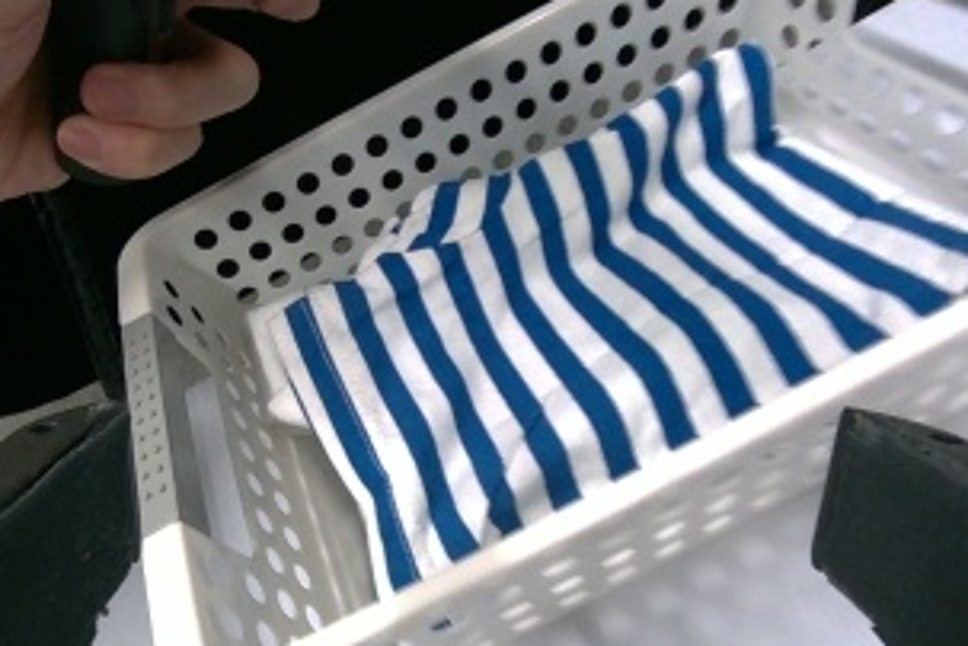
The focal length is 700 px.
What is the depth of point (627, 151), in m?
0.245
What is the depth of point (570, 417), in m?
0.200
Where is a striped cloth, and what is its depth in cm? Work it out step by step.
Position in the image: (602, 295)
Endpoints: (320, 439), (852, 166)
Size in pixels = sqrt((852 - 320)**2 + (439 - 166)**2) = 598 px
Actual size ~ 20.2 cm
Depth = focal length * actual size / size in pixels = 700 * 20.2 / 598 = 23.6 cm
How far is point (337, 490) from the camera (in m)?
0.242
